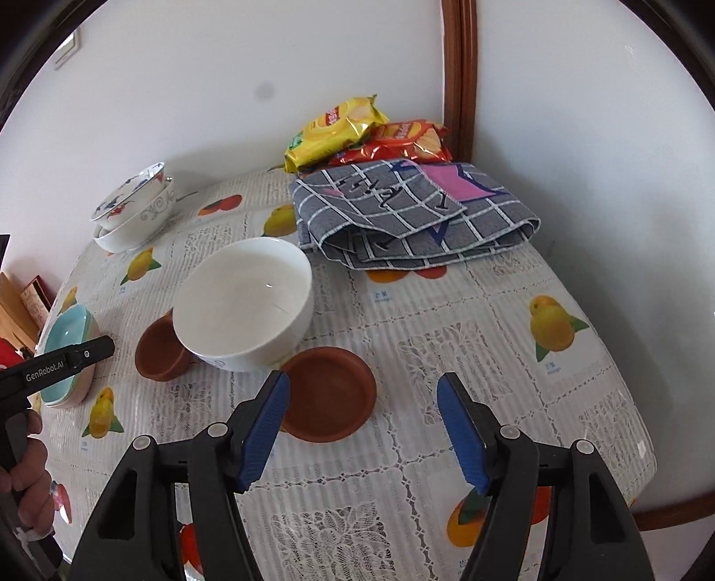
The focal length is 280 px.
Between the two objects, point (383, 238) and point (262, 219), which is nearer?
point (383, 238)

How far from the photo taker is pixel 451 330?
0.755 ft

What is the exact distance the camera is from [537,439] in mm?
155

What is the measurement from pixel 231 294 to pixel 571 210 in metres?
0.48

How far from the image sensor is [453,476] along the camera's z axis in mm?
151

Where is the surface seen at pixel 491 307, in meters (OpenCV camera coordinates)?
(0.127, 0.015, 0.242)

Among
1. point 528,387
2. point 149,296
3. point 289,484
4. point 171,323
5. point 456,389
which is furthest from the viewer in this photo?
point 149,296

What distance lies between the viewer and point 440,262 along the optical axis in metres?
0.28

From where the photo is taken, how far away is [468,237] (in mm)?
274

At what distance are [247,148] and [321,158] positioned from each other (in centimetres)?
19.2

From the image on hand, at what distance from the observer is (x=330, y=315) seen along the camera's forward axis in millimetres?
252

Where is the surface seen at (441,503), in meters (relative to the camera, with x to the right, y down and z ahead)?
(0.056, 0.142, 0.139)

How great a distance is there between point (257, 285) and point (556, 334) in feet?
0.97

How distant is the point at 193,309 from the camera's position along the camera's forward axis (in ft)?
0.69

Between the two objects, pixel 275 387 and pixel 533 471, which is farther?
pixel 275 387

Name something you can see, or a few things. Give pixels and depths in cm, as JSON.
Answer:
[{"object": "white bowl", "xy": [245, 305], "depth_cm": 26.2}, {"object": "fruit-print tablecloth", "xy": [493, 358], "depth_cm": 20.8}, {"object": "folded grey checked towel", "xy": [411, 211], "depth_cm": 30.6}]

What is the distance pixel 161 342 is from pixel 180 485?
0.469 ft

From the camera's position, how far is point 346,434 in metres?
0.15
